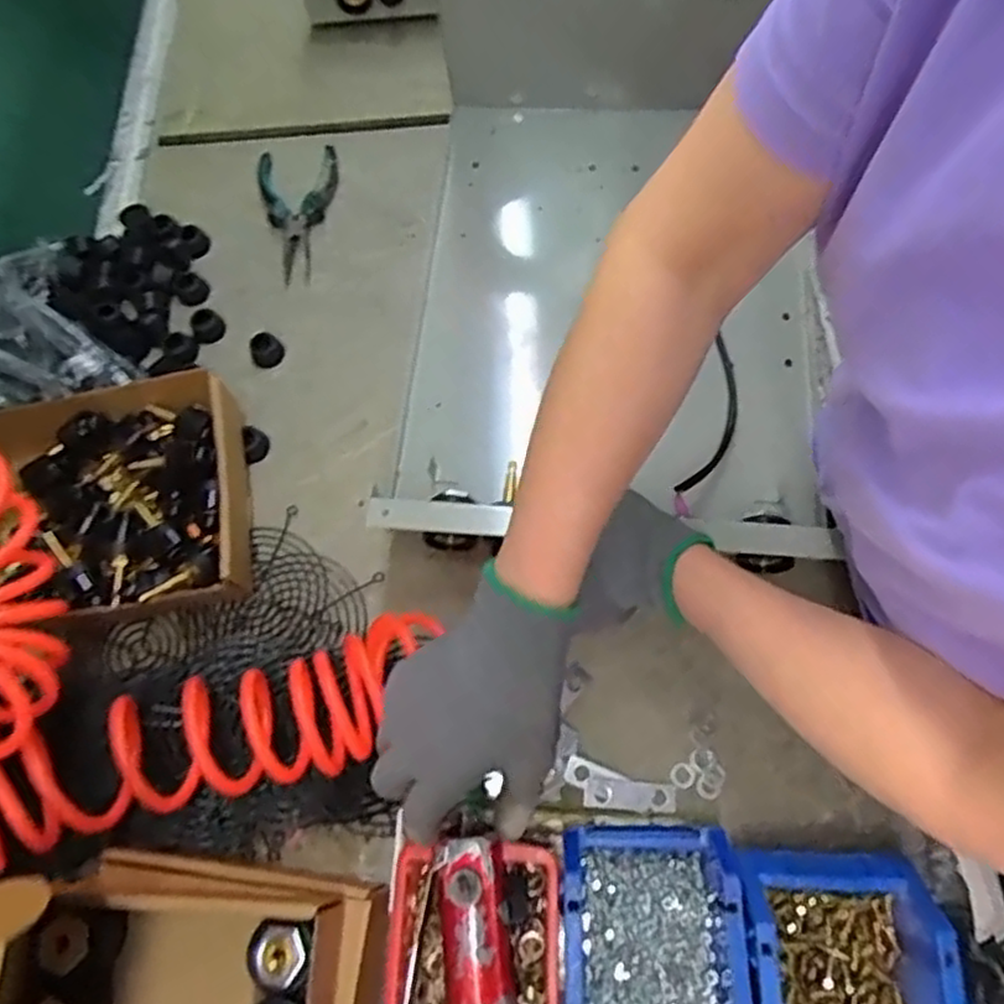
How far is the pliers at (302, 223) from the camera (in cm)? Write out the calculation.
Edges: (269, 153), (285, 285)
Actual size across the view: about 12.6 cm
Apparent size = sqrt((285 - 269)^2 + (285 - 153)^2) = 133 px
Focal length: about 780 px
Distance from the camera = focal length * actual size / apparent size = 780 * 12.6 / 133 = 73.9 cm
